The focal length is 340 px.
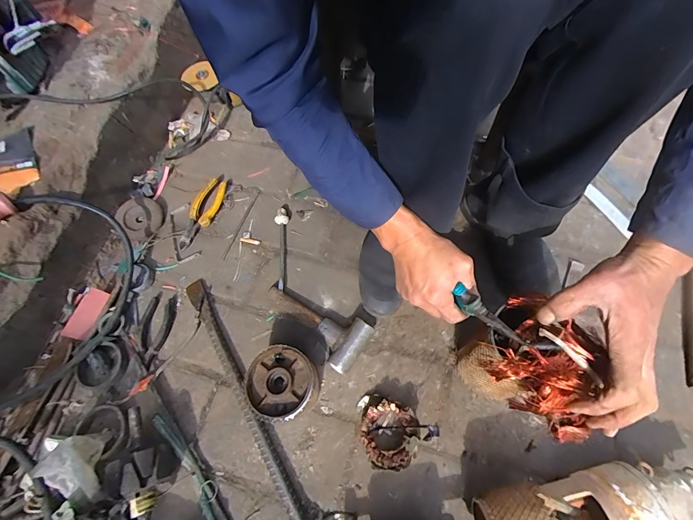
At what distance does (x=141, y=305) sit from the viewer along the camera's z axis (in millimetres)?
642

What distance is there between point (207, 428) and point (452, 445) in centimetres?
38.5

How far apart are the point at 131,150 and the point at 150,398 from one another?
506mm

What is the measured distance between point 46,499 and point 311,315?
449mm

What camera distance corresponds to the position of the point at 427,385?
0.55 metres

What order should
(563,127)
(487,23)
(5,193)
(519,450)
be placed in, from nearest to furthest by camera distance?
(487,23) → (563,127) → (519,450) → (5,193)

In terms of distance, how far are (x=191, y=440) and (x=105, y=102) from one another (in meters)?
0.64

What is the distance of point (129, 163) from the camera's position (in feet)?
2.37

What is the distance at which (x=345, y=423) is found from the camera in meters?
0.53

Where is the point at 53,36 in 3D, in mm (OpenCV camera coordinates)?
(-606, -461, 694)

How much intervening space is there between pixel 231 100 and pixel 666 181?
83.7 centimetres

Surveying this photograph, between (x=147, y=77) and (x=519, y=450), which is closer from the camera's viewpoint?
(x=519, y=450)

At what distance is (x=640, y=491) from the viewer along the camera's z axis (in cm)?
40.3

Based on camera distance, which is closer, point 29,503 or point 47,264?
point 29,503

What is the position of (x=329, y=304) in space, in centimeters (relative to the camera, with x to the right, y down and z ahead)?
(-3.1, 8.0, 61.4)

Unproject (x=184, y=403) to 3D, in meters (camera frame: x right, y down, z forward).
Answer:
(-0.271, 0.239, 0.567)

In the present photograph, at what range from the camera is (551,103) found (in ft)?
1.00

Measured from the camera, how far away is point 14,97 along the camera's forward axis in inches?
25.65

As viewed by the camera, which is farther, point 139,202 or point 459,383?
point 139,202

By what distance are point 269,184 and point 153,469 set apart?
0.54 m

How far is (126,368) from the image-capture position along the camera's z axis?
596mm

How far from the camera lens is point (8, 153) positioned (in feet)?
1.98

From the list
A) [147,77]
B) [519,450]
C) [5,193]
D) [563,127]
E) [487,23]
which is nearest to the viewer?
[487,23]
